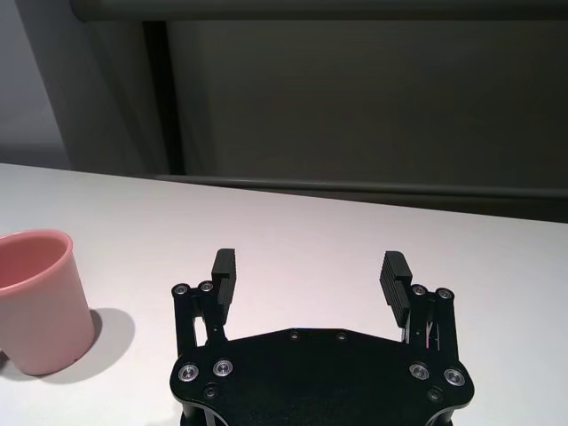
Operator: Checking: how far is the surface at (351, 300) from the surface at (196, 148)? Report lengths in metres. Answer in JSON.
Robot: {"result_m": 0.78}
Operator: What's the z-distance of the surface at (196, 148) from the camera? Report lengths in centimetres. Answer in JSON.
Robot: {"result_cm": 97}
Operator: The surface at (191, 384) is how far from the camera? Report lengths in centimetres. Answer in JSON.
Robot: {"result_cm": 10}
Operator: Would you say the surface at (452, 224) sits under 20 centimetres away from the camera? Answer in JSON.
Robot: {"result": false}
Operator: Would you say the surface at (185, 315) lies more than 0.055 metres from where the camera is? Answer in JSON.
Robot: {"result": true}
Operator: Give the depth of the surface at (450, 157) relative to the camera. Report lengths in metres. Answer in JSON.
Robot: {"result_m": 0.91}
